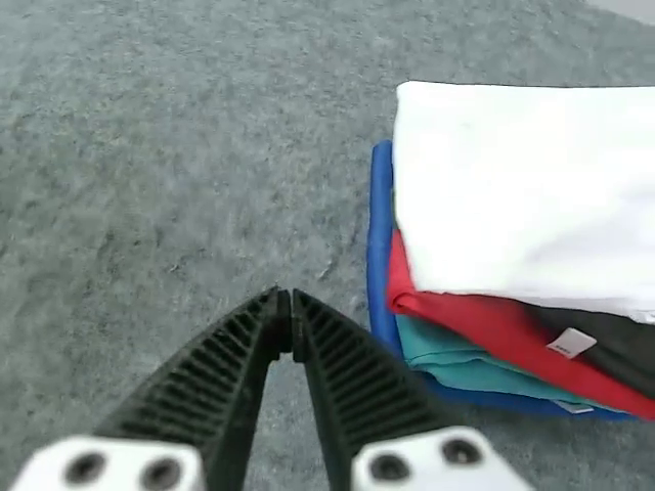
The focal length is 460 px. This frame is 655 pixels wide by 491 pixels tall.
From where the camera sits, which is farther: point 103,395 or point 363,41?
point 363,41

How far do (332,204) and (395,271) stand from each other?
0.078 m

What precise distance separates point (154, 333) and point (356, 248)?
12.4 cm

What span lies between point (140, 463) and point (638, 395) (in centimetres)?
22.0

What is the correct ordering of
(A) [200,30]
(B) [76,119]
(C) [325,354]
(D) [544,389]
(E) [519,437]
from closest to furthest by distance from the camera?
(C) [325,354]
(D) [544,389]
(E) [519,437]
(B) [76,119]
(A) [200,30]

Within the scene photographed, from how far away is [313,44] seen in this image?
0.335 meters

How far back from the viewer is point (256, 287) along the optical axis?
263mm

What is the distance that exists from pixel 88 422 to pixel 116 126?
17.1 cm

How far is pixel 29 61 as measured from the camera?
0.970 ft

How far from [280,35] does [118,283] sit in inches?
8.06

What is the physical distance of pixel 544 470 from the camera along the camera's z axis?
25.1 cm

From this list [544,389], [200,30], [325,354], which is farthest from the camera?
[200,30]

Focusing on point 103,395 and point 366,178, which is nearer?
point 103,395

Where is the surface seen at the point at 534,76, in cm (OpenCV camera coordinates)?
(16.1, -12.4, 35.4)

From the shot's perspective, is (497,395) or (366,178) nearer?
(497,395)

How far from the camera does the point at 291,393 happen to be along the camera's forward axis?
0.245 metres

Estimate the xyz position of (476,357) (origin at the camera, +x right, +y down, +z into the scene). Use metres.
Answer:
(0.072, 0.055, 0.218)

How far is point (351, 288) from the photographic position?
271mm

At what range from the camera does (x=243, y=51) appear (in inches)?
12.71

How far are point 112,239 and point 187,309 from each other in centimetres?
5.9

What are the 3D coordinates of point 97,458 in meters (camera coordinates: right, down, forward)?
(-0.036, 0.035, 0.074)

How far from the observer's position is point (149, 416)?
3.36 inches

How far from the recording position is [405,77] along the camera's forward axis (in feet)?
1.102
